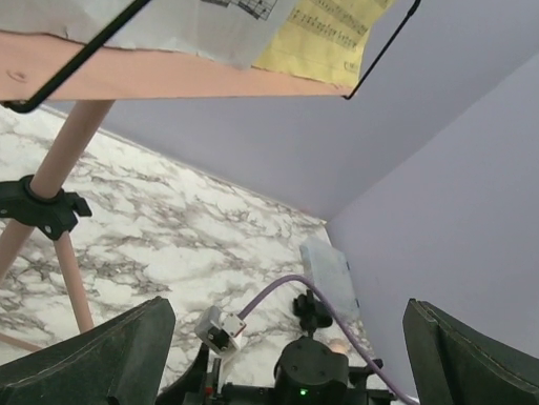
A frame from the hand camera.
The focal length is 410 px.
Operator: To place a cup beside the pink leg at pixel [63, 246] on the side away from the yellow sheet-music page at pixel [319, 42], should it go right or left of the pink leg at pixel [63, 246] in the image?
Robot: left
Operator: Were the pink leg at pixel [63, 246] moved across to the gripper's other side, would it appear left of the gripper in the image?
Robot: no
